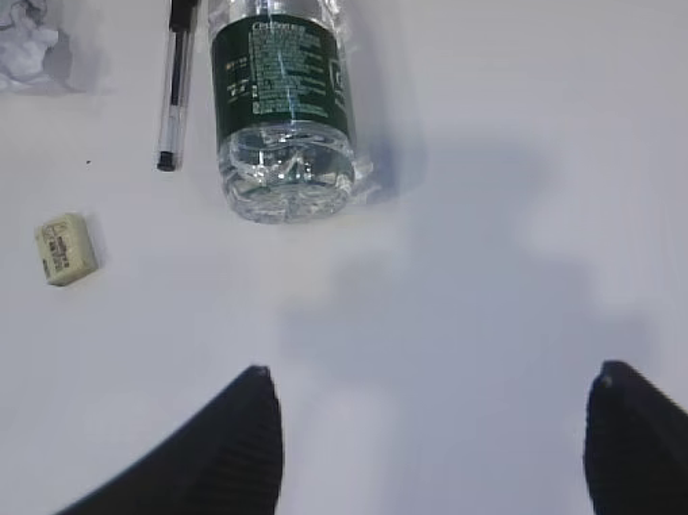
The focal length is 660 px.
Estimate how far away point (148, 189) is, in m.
0.355
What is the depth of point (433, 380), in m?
0.302
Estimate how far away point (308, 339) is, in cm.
31.8
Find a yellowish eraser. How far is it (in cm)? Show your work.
Pixel: (68, 254)
Edges: (57, 218), (74, 280)
Span in pixels = √((74 − 57)² + (280 − 218)²) = 64 px
True span ≈ 3.4 cm
Depth = focal length × true span / span in pixels = 660 × 3.4 / 64 = 35.1 cm
